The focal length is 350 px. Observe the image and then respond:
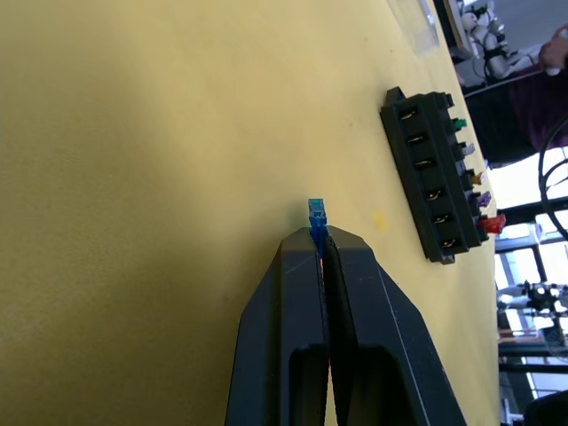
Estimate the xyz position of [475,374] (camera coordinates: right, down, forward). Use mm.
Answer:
(122, 103, 220)

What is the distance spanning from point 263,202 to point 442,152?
0.133 meters

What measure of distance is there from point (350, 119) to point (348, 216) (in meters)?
0.051

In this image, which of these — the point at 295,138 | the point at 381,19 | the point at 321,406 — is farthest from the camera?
the point at 381,19

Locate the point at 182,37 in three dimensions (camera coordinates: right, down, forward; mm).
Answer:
(-25, -44, 87)

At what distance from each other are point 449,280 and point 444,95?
117mm

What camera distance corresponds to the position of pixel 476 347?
0.240m

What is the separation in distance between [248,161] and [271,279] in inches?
1.36

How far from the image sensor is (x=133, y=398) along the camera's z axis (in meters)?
0.062

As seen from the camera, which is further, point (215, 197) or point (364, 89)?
point (364, 89)

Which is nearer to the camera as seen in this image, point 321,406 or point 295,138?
point 321,406

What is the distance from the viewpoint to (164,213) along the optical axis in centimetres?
7.3

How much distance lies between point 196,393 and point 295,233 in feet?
0.147

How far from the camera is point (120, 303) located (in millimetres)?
64

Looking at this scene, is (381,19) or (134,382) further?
(381,19)

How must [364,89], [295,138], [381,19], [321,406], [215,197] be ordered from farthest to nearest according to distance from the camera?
[381,19] > [364,89] > [295,138] > [215,197] > [321,406]

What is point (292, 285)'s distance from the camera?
2.75 inches

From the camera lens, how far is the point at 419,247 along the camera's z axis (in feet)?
0.639

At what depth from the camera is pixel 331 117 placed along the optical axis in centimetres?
14.2

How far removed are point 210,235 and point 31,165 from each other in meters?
0.036

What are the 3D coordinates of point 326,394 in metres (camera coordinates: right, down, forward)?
(0.008, 0.032, 0.062)

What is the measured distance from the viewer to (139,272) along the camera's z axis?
0.067 m

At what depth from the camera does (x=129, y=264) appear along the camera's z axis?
2.61 inches
